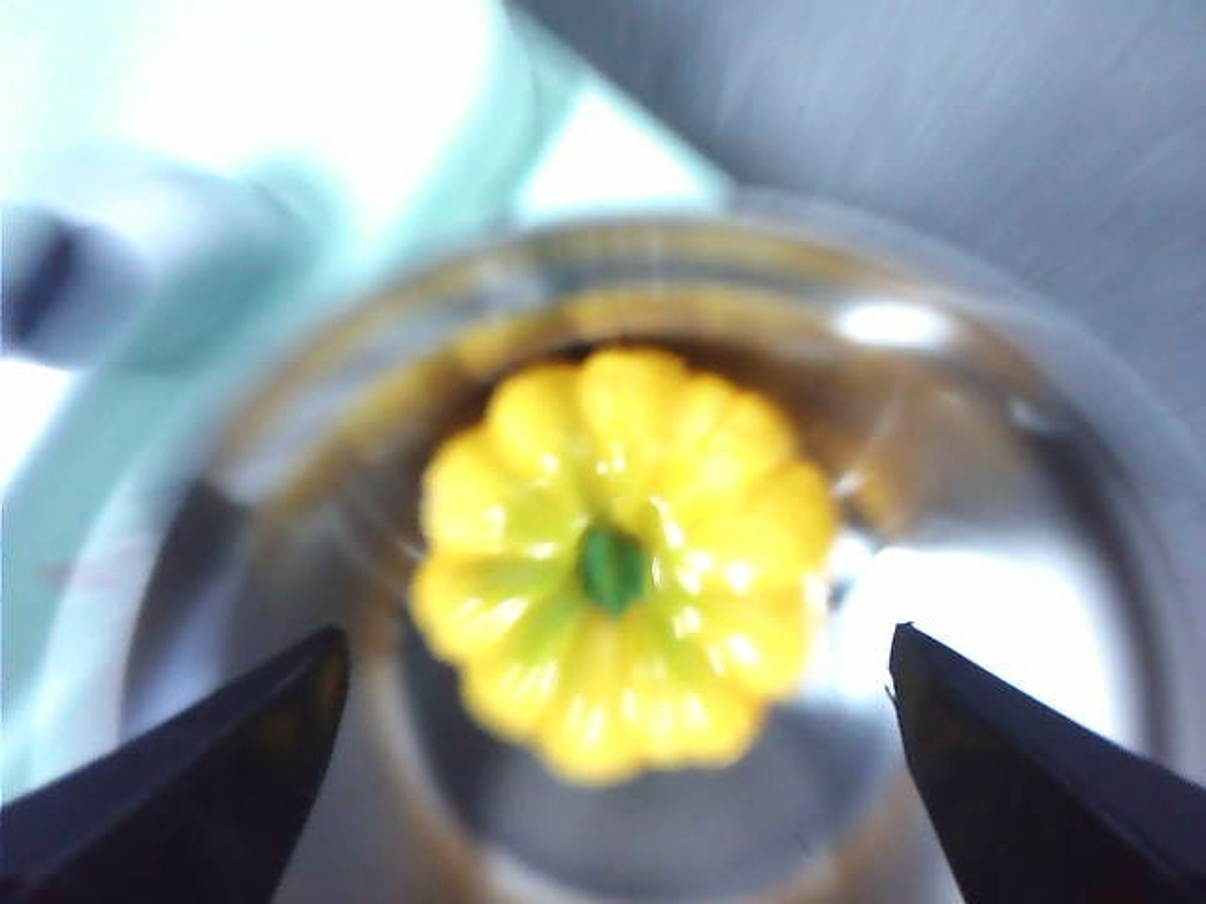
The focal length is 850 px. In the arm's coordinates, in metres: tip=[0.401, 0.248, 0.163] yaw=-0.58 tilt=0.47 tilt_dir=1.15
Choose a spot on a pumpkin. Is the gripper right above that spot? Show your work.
Pumpkin: at (620, 554)
Spot straight below the gripper: (631, 636)
Gap right in the picture ≈ -0.002 m
Gap up in the picture ≈ 0.014 m
Picture right, in the arm's axes = (cos(yaw), sin(yaw)) = (cos(-0.58), sin(-0.58)) = (0.836, -0.548)
Picture up, in the arm's axes = (-sin(yaw), cos(yaw)) = (0.548, 0.836)
Move = gap right × picture right + gap up × picture up = -0.002 × (0.836, -0.548) + 0.014 × (0.548, 0.836) = (0.006, 0.013) m
Goal = tip + move = (0.401, 0.248) + (0.006, 0.013) = (0.407, 0.261) m
Distance to move = √(0.006² + 0.013²) = 0.014 m
Lined up (within 0.02 m)? 0.014 < 0.02, so yes
